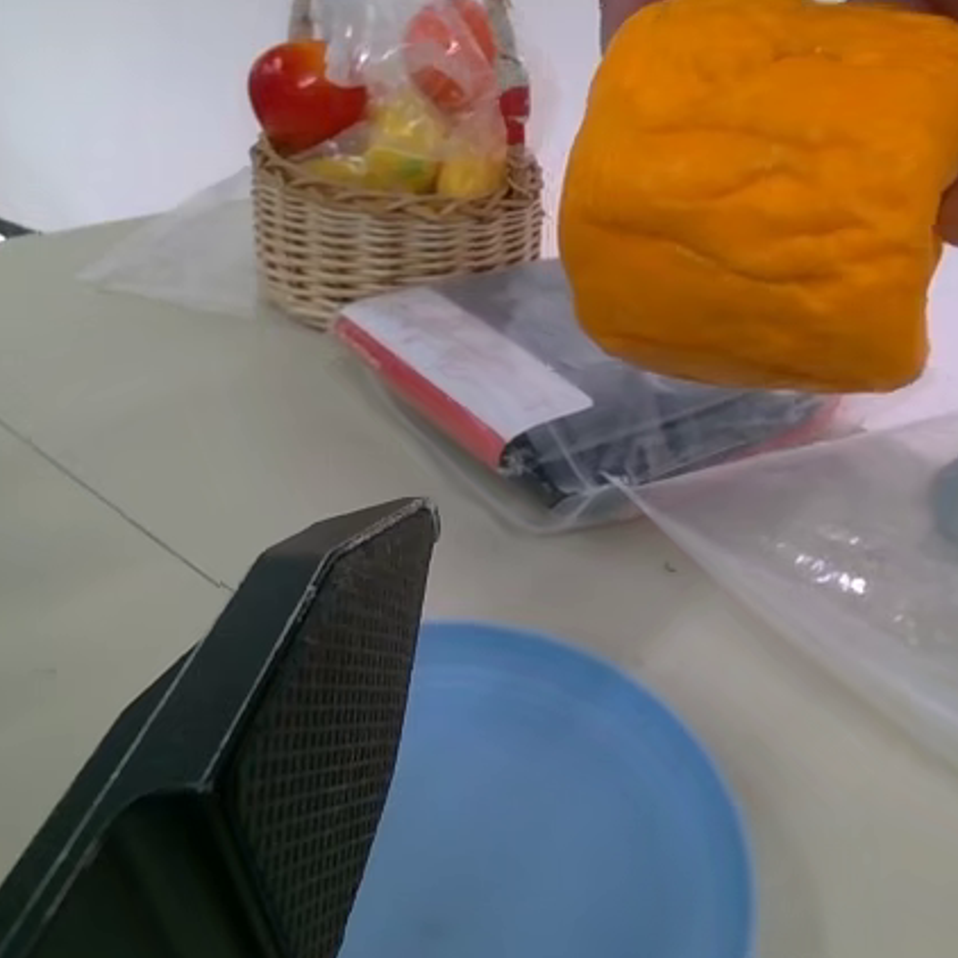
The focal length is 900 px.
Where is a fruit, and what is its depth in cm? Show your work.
Position in the image: (298, 105)
Opposite edges: (282, 45), (328, 139)
Size in the image = sqrt((328 - 282)^2 + (139 - 45)^2) = 105 px
Actual size: about 5.7 cm
Depth = focal length * actual size / size in the image = 900 * 5.7 / 105 = 48.9 cm
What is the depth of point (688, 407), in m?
0.481
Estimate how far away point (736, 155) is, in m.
0.124
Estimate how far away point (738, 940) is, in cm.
26.7
